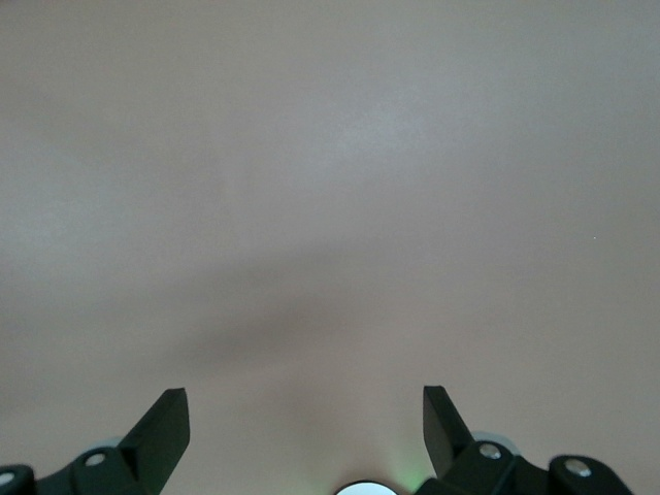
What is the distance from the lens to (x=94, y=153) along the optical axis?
2.086 feet

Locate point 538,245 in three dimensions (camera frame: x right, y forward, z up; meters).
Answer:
(0.339, 0.653, 0.005)

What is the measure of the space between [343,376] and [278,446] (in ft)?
0.591

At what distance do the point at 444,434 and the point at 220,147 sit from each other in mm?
597

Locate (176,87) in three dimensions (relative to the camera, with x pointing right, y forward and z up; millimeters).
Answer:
(-243, 617, 252)

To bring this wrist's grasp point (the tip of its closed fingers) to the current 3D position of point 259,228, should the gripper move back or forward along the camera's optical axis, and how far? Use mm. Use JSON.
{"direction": "forward", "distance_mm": 491}

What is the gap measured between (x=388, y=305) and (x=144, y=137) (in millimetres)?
480

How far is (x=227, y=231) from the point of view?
2.152 ft

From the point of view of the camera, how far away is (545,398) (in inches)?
27.51

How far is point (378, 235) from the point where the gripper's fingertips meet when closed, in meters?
0.504

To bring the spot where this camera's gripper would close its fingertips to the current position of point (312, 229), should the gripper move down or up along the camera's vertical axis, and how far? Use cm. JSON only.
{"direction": "up", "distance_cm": 9.2}

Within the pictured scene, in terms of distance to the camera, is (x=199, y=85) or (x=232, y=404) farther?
(x=232, y=404)

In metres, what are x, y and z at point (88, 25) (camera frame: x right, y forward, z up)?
(-0.373, 0.603, 0.342)

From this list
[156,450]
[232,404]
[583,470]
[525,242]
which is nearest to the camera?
[583,470]

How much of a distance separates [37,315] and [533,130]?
880mm

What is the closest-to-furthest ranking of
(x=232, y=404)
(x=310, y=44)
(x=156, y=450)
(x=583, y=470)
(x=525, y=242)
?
1. (x=583, y=470)
2. (x=156, y=450)
3. (x=310, y=44)
4. (x=525, y=242)
5. (x=232, y=404)

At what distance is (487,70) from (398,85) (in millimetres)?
137

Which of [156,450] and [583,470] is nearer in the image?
[583,470]

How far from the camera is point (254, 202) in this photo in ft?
2.124

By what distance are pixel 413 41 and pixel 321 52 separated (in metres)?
0.140

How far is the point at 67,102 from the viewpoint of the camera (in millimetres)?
623

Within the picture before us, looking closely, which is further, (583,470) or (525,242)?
(525,242)

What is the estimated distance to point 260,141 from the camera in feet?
2.070

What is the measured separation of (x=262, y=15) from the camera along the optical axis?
0.598 metres

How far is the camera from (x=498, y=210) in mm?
644

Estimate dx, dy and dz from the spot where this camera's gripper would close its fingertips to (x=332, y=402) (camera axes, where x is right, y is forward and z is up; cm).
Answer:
(1.1, 54.2, -21.2)

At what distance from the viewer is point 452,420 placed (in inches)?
4.80
